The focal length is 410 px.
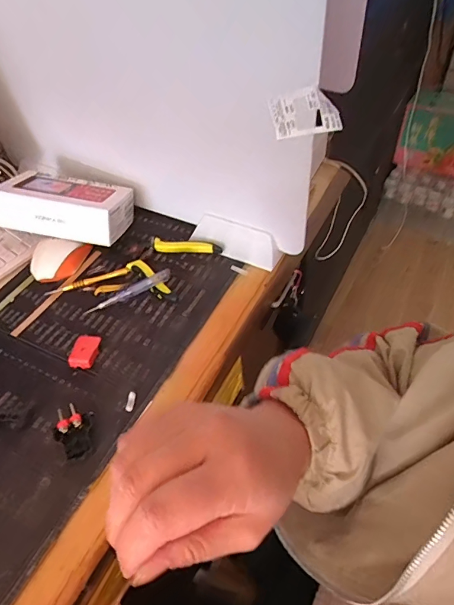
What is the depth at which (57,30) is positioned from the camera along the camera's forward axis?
1.819 ft

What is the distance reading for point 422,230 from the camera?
1.626 metres

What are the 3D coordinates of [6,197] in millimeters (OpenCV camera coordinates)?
(-301, -143, 561)

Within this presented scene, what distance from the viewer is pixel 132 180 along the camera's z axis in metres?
0.633

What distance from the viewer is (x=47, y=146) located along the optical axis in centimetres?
67.8

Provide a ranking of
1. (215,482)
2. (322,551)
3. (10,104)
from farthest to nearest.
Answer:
(10,104)
(322,551)
(215,482)

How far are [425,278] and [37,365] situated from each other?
170.6 centimetres

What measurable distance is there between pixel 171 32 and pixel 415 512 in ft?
1.773

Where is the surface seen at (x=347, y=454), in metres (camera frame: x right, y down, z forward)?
(0.079, 0.101, 0.274)

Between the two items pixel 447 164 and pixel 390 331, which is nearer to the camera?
pixel 390 331

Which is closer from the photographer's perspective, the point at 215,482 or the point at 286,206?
the point at 215,482

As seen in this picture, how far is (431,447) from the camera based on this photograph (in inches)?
10.96

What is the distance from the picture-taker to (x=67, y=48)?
1.854 ft

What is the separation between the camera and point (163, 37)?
0.506 meters

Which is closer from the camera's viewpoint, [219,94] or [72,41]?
[219,94]

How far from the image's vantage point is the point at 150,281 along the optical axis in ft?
1.771

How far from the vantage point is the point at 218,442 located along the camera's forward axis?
0.200 meters

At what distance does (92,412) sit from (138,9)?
480mm

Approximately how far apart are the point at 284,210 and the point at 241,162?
0.080m

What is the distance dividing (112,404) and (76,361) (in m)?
0.071

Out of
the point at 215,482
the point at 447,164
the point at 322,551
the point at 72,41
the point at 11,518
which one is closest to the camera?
the point at 215,482

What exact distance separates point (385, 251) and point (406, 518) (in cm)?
157.2

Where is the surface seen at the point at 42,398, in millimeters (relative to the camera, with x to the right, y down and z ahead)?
(-205, 106, 456)
